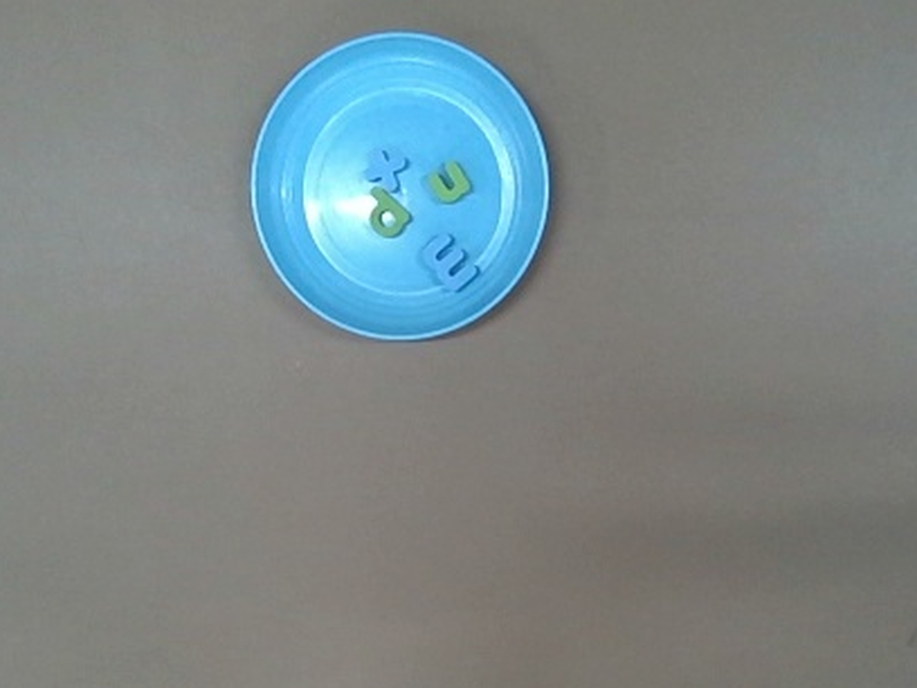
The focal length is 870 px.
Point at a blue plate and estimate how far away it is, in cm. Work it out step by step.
Position in the image: (398, 165)
Edges: (400, 34), (400, 338)
Apparent span = 338 − 34 = 304 px
True span ≈ 19.8 cm
Depth = focal length × true span / apparent span = 870 × 19.8 / 304 = 56.7 cm
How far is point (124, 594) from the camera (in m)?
0.658
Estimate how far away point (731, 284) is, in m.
0.608
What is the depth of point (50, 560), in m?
0.655
